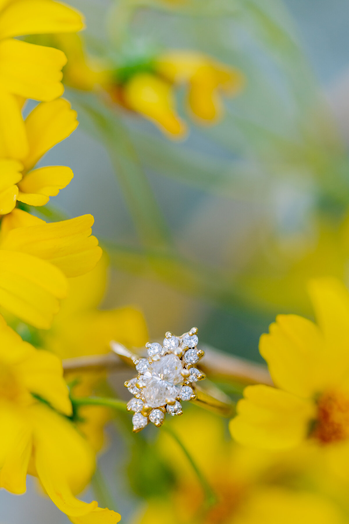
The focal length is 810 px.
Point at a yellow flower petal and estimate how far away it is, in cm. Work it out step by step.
Pixel: (62, 460)
Endpoints: (42, 404), (79, 515)
Apparent size = √((79 − 42)² + (515 − 404)²) = 117 px
Physical size ≈ 1.3 cm
Distance from the camera = focal length × physical size / apparent size = 810 × 1.3 / 117 = 9.0 cm
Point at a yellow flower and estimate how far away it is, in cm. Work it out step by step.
Pixel: (92, 339)
Endpoints: (92, 446), (105, 255)
Apparent size = √((105 − 92)² + (446 − 255)²) = 191 px
Physical size ≈ 3.0 cm
Distance from the camera = focal length × physical size / apparent size = 810 × 3.0 / 191 = 12.7 cm
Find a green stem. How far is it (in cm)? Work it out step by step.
Pixel: (196, 469)
Endpoints: (165, 424), (215, 502)
Apparent size = √((215 − 165)² + (502 − 424)²) = 93 px
Physical size ≈ 1.1 cm
Distance from the camera = focal length × physical size / apparent size = 810 × 1.1 / 93 = 9.6 cm
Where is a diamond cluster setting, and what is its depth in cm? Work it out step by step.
Pixel: (164, 379)
Endpoints: (134, 431), (195, 327)
Apparent size = √((195 − 134)² + (431 − 327)²) = 121 px
Physical size ≈ 1.4 cm
Distance from the camera = focal length × physical size / apparent size = 810 × 1.4 / 121 = 9.4 cm
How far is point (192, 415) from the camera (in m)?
0.163
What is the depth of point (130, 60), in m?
0.132
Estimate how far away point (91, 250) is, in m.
0.086
